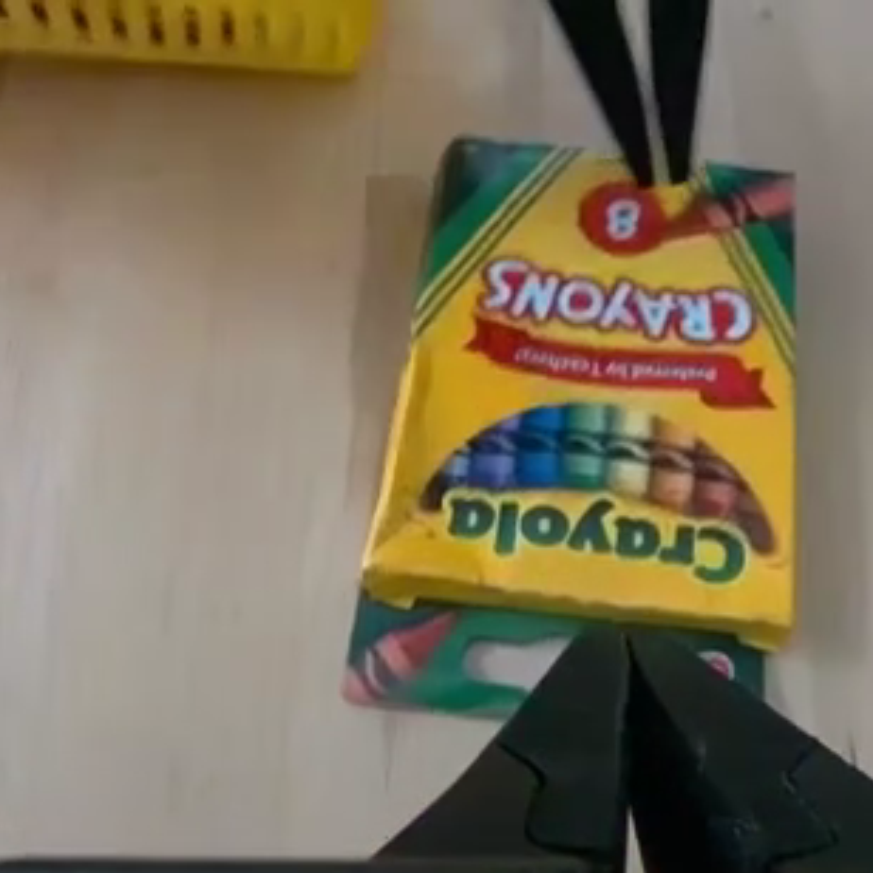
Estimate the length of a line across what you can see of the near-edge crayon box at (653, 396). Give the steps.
Physical size: about 7.0 cm
Edges: (409, 368), (792, 412)
Apparent size = sqrt((792 - 409)^2 + (412 - 368)^2) = 386 px
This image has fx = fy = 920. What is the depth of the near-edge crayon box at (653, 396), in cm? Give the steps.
Depth = focal length * physical size / apparent size = 920 * 7.0 / 386 = 16.7 cm
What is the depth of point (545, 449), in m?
0.161
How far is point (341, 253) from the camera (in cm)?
18.9
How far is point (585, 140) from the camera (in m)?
0.204
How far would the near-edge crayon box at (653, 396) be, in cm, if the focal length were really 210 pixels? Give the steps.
Depth = focal length * physical size / apparent size = 210 * 7.0 / 386 = 3.8 cm
